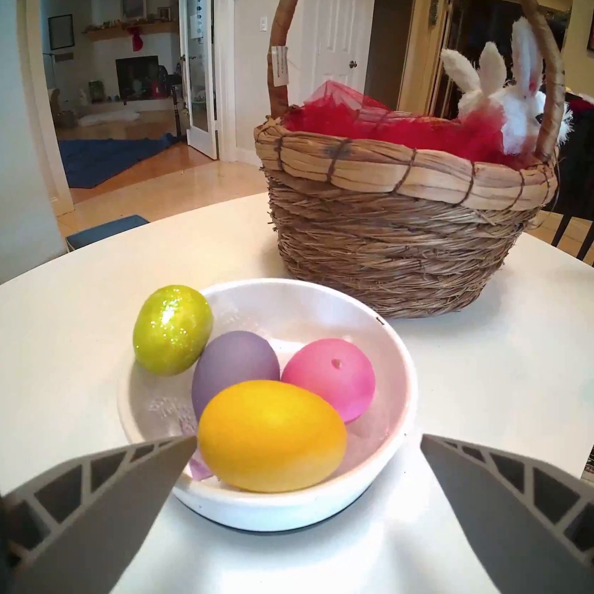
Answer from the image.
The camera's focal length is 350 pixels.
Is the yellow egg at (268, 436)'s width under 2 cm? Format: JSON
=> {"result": false}
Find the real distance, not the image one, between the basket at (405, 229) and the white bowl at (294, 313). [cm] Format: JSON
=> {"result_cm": 8.8}
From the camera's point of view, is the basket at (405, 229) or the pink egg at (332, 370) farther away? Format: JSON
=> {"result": "basket"}
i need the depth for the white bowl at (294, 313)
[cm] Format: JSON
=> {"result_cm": 21.9}
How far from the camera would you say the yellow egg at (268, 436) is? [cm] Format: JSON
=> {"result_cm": 11.2}
